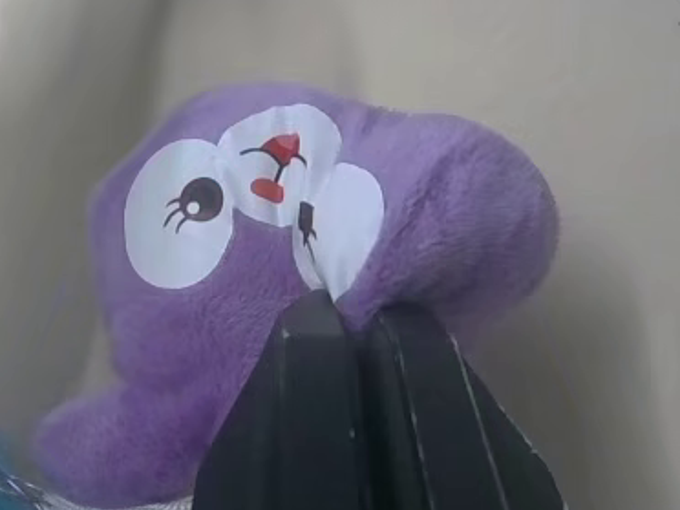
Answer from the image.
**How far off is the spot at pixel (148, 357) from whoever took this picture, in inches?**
Its depth is about 5.1 inches.

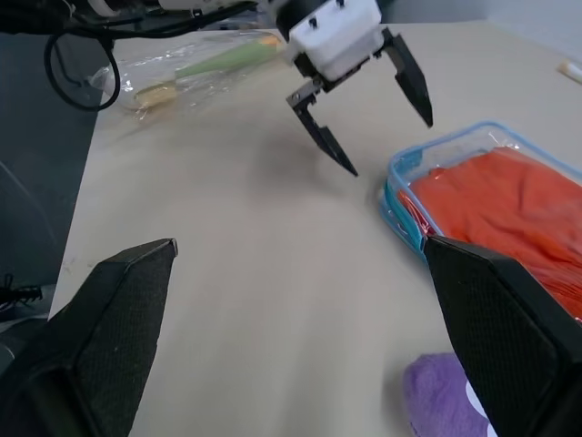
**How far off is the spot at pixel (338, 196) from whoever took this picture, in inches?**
Its depth is about 13.1 inches.

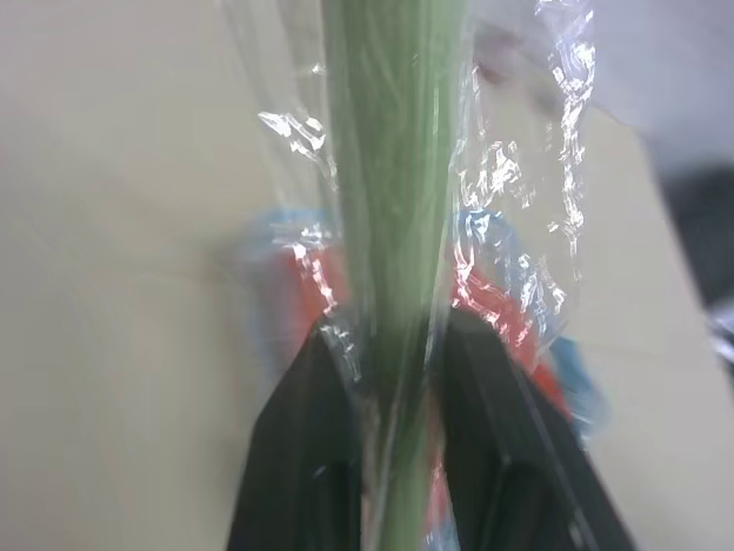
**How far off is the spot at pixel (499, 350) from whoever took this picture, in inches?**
Its depth is about 2.9 inches.

